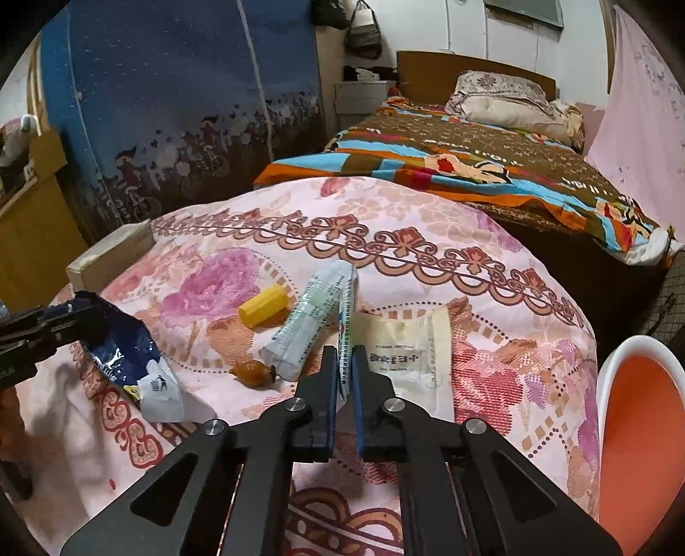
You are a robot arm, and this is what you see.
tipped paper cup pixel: not in frame
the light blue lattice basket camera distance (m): no light blue lattice basket visible
the spot at [198, 181] distance to camera (m): 0.80
beige sachet in view: yes
yellow cap in frame: yes
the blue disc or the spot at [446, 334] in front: not in this picture
the pale green tube distance from lens (m): 0.14
the spot at [436, 82] distance from lens (m): 1.59
